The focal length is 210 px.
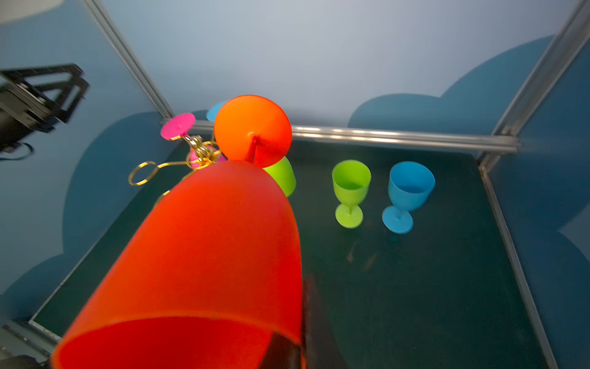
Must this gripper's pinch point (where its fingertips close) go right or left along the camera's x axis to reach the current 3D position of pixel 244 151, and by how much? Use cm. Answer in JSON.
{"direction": "left", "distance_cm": 4.2}

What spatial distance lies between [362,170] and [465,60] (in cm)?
36.2

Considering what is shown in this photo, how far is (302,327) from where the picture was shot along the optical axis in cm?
7.1

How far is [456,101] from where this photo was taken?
58.3cm

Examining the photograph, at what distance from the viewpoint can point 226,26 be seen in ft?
1.939

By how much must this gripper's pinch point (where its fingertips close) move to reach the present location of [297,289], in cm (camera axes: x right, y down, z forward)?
(0.1, -1.0, -2.0)

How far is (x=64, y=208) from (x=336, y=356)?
37.13 inches

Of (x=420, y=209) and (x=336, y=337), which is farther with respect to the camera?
(x=420, y=209)

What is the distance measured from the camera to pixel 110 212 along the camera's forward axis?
766mm

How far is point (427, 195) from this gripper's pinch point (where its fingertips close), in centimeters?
41.5

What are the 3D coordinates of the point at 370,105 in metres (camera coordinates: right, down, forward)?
(0.233, -0.188, 0.659)

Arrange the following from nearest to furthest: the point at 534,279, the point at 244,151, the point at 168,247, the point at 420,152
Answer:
the point at 168,247, the point at 244,151, the point at 534,279, the point at 420,152

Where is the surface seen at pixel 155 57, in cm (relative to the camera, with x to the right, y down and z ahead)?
(-50.6, -37.0, 73.7)

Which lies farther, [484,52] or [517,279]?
[484,52]

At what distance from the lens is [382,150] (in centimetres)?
71.4

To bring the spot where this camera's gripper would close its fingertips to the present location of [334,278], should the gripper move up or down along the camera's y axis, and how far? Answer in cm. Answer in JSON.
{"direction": "down", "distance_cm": 19.2}

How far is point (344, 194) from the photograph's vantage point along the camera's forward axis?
45.6 centimetres

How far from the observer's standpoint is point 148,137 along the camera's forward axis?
2.854 ft

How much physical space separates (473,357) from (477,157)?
50.0 centimetres

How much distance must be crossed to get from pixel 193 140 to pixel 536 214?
753 millimetres

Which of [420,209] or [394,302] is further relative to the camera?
[420,209]

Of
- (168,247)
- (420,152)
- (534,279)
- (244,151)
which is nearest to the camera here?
(168,247)

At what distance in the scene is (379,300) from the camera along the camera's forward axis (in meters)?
0.449

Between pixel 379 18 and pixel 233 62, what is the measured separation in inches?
17.30

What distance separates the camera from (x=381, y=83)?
600 millimetres

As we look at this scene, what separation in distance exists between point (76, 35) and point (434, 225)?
1.147m

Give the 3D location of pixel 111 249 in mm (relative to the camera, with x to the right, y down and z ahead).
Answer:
(-580, 236, 647)
